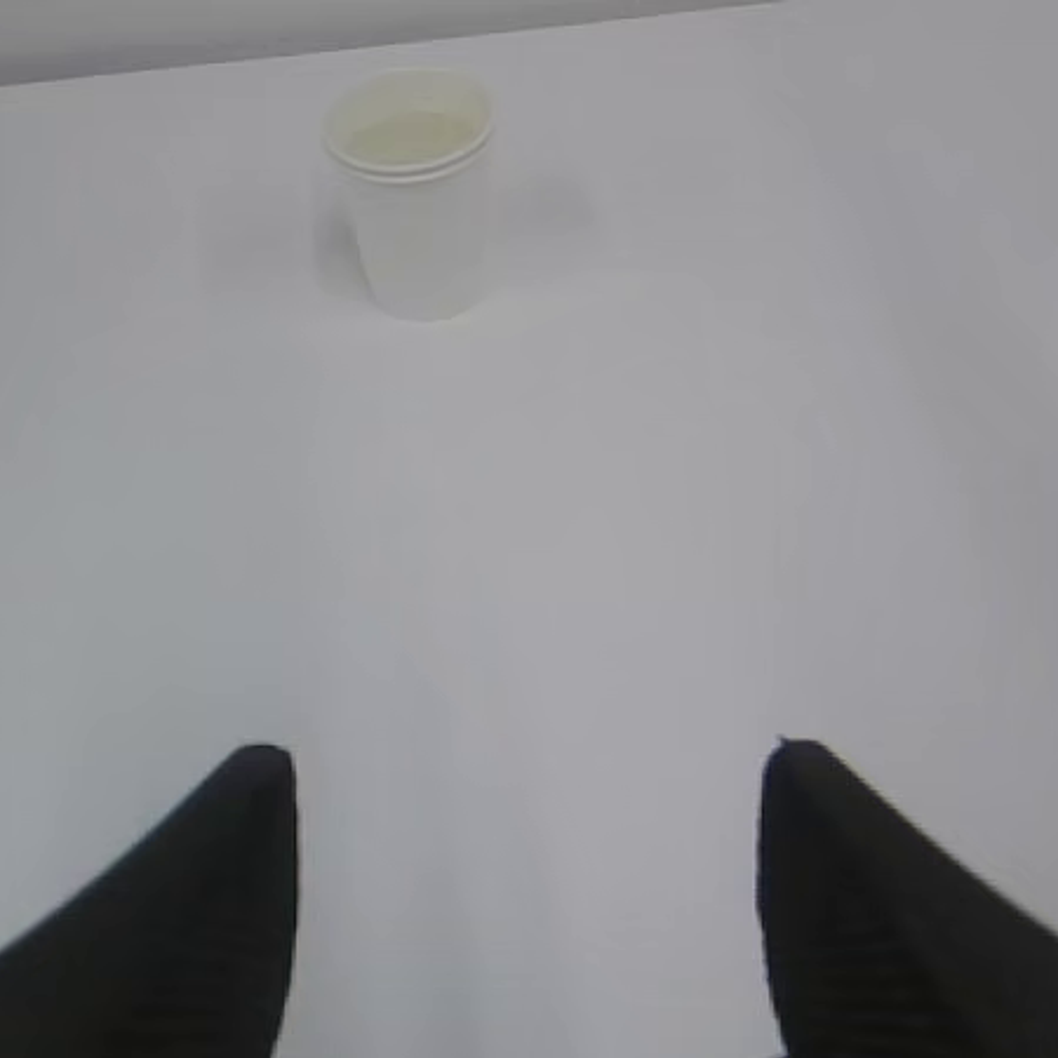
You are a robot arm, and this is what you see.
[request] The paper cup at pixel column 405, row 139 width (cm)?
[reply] 5.8
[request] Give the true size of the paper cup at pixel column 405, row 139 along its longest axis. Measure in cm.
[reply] 10.3
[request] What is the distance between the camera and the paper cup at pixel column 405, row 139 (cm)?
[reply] 49.2
